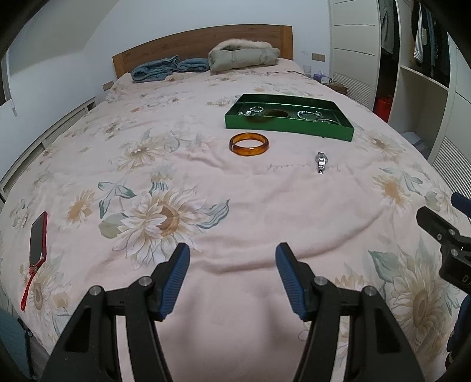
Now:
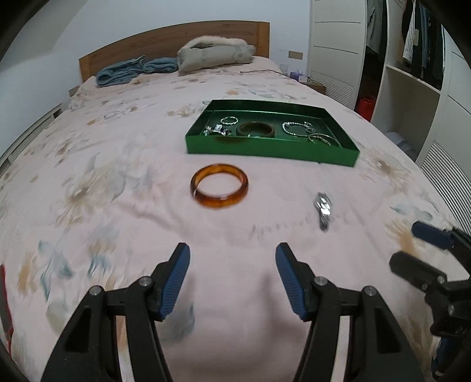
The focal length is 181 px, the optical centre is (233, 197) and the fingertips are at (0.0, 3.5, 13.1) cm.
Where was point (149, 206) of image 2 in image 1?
[199, 154]
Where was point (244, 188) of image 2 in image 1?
[266, 146]
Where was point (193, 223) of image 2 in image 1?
[231, 162]
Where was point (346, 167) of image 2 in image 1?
[345, 141]
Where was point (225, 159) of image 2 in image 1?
[253, 131]
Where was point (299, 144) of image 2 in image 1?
[308, 123]
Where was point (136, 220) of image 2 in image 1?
[189, 162]
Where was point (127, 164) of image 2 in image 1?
[179, 133]
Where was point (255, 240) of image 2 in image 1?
[271, 171]
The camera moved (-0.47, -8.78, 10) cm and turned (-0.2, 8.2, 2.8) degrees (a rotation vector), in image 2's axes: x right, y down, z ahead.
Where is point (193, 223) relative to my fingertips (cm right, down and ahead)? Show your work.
Same point in image 1: (231, 162)
Lens distortion: small
With the camera's turn undone = (231, 162) rotated by (0.2, -8.2, -2.8) degrees = (203, 162)
Shift in y = 162 − 223 = -61 px
Pixels from centre = 162 − 197 = -35 px
Depth = (focal length × move down − pixels from centre × move ahead) / shift = (181 × (-8.78) − (-35) × 10) / (-61) = (-1589.18 − (-350)) / (-61) = -1239.18 / (-61) = 20.3 cm
Right of the camera = (x − centre x) × depth / focal length = (193 − 233) × 20.3 / 181 = -4.5 cm
Down from the camera = (y − centre y) × depth / focal length = (223 − 197) × 20.3 / 181 = 2.9 cm
From the fingertips = (right, down, depth) − fingertips = (-4.5, 2.9, 20.3) − (0.0, 3.5, 13.1) = (-4.5, -0.6, 7.2) cm
Between the fingers? no
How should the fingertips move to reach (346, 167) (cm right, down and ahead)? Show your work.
Same point in image 1: (345, 141)
Lens distortion: too large to triangulate
Estimated depth ≈ 26.7 cm
Right of the camera ≈ 19.8 cm
Down from the camera ≈ -5.3 cm
From the fingertips = (right, down, depth) − fingertips = (19.8, -5.3, 26.7) − (0.0, 3.5, 13.1) = (19.8, -8.8, 13.6) cm
Between the fingers? no
